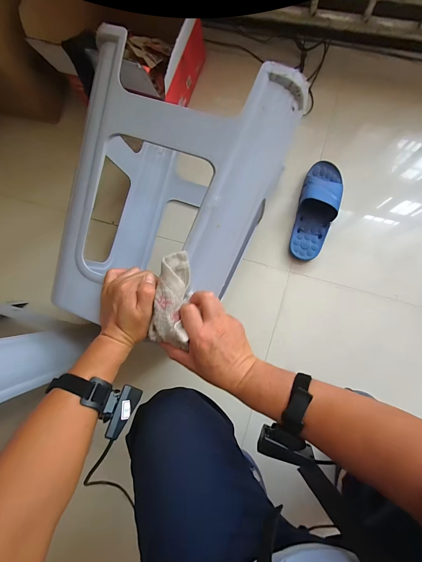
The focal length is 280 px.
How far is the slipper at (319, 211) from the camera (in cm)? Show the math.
Edges: (329, 161), (303, 261)
Physical size across the view ≈ 26.5 cm
Size in pixels = √((329 - 303)² + (261 - 161)²) = 103 px
Distance = focal length · physical size / size in pixels = 280 · 26.5 / 103 = 72.0 cm
